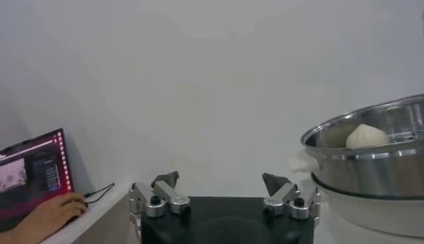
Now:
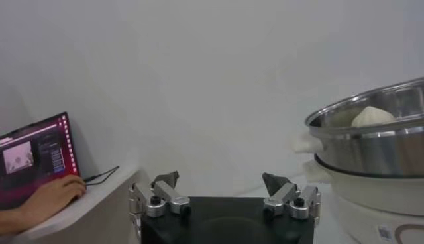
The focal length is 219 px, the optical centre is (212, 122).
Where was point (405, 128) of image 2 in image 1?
[398, 151]
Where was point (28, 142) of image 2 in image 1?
[21, 159]
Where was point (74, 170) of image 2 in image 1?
[68, 188]
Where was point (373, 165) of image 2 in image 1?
[368, 186]
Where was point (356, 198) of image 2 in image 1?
[353, 218]
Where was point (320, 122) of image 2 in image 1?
[315, 140]
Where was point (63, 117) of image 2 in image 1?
[58, 133]
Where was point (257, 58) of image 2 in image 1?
[252, 75]
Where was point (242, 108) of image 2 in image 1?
[238, 124]
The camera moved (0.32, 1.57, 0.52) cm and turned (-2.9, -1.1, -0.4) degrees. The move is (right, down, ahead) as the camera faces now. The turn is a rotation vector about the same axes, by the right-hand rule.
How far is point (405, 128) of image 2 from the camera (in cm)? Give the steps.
In image 1: (398, 151)
Lens distortion: small
Without the rotation = (398, 151) rotated by (2.9, 1.1, 0.4) degrees = (404, 141)
Disparity in y = 141 - 128 = 13 px
Pixels from centre = 141 - 122 = 19 px
Depth = (focal length * move down - pixels from centre * move ahead) / disparity = (219 * 1.57 - 19 * 0.52) / 13 = (343.83 - 9.88) / 13 = 333.95 / 13 = 25.7 cm
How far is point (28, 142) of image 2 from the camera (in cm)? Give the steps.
In image 1: (21, 159)
Lens distortion: small
Without the rotation = (21, 159) rotated by (2.9, 1.1, 0.4) degrees = (29, 146)
Disparity in y = 146 - 142 = 4 px, too small to triangulate
Depth ≈ 73.6 cm
